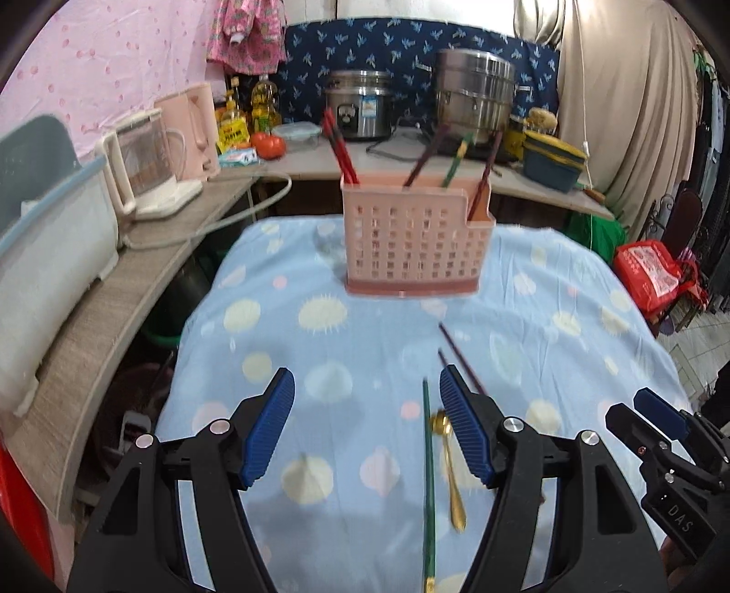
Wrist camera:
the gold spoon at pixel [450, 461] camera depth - 214 millimetres
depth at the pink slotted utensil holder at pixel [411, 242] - 318 millimetres
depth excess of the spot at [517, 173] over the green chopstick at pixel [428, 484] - 548 millimetres
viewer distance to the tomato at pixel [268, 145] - 691 millimetres
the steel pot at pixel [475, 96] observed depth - 623 millimetres
